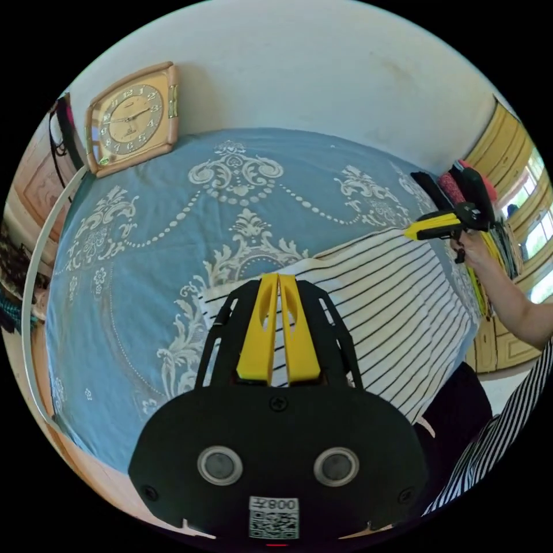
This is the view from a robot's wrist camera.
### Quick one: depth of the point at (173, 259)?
Approx. 0.235 m

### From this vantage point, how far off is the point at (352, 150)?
Approx. 0.494 m

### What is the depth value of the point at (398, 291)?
Approx. 0.263 m

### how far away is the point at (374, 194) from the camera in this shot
Approx. 0.393 m

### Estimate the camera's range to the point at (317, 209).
Approx. 0.324 m

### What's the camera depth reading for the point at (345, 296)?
Approx. 0.241 m

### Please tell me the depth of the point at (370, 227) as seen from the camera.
Approx. 0.333 m

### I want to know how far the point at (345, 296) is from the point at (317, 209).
Approx. 0.198 m

